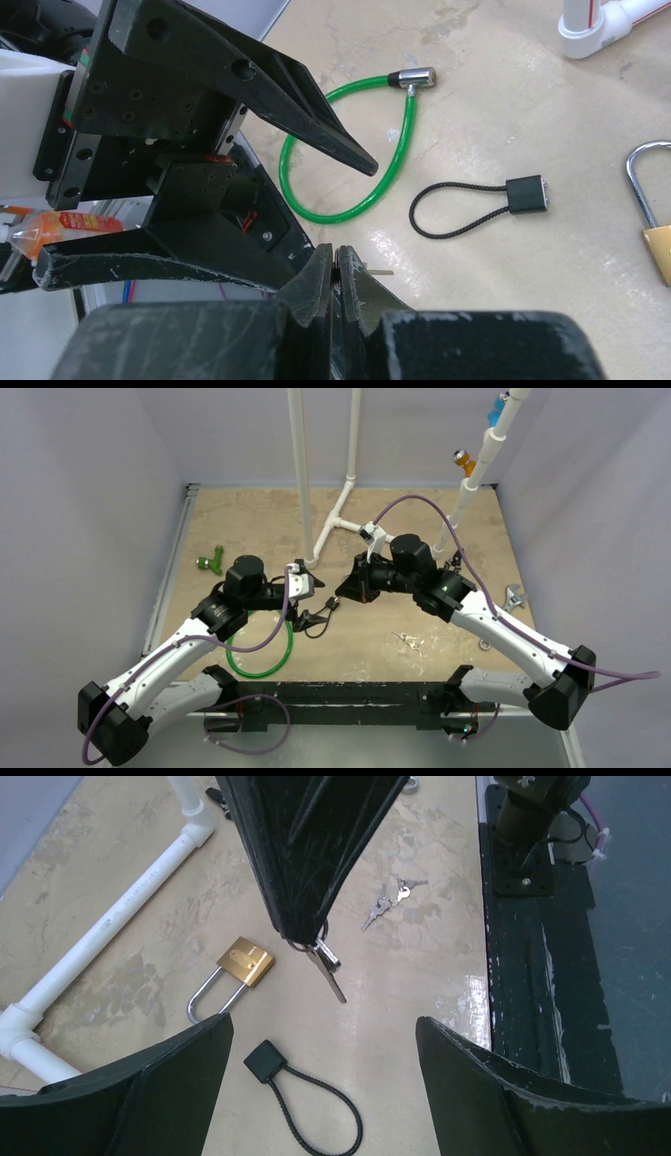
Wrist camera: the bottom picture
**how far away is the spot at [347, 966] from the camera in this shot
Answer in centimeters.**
40.2 centimeters.

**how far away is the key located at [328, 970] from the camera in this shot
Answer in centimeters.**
14.5 centimeters.

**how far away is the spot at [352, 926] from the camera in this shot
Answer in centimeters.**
42.5 centimeters.

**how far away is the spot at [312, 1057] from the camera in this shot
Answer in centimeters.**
35.9 centimeters.

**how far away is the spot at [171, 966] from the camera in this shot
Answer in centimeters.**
42.7 centimeters.

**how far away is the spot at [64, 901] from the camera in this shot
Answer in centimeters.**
49.5 centimeters.

